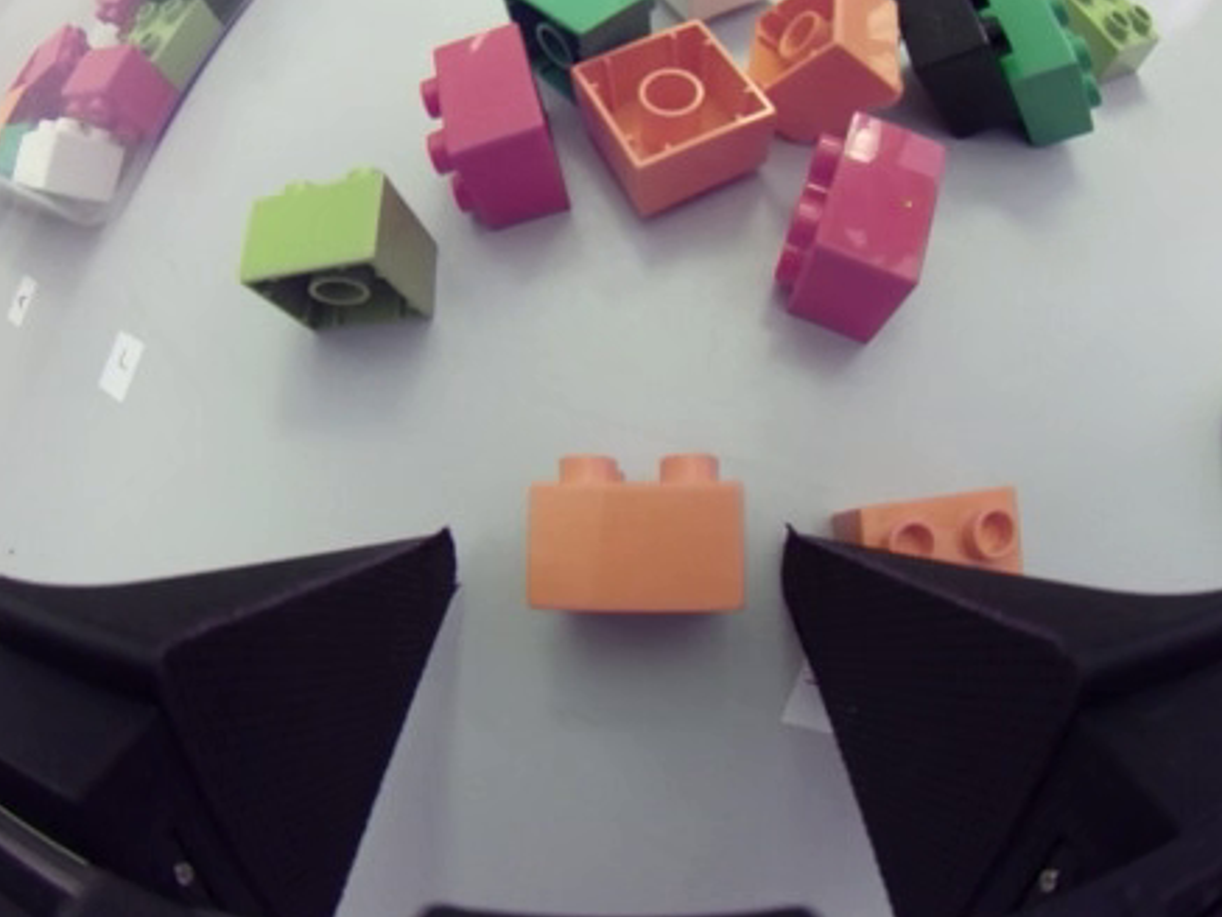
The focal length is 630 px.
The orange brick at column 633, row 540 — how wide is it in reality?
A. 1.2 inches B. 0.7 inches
B. 0.7 inches
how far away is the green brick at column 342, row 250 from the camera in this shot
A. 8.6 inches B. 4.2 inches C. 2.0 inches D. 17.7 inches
B. 4.2 inches
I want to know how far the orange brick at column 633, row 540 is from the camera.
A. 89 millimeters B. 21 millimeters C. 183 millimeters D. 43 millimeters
A. 89 millimeters
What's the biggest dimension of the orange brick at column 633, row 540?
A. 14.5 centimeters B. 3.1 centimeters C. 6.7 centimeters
B. 3.1 centimeters
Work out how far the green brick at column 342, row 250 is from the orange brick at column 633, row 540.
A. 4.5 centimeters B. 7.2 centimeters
B. 7.2 centimeters
